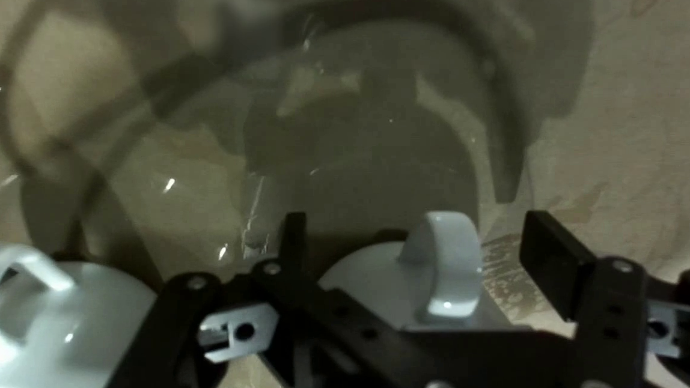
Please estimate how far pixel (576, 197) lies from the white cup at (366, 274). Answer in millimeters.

91 mm

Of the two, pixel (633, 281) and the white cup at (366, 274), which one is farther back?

the white cup at (366, 274)

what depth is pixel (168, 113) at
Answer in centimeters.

15 cm

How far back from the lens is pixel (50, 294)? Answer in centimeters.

15 cm

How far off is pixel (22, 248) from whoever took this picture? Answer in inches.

5 in

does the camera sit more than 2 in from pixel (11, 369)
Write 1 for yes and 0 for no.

1

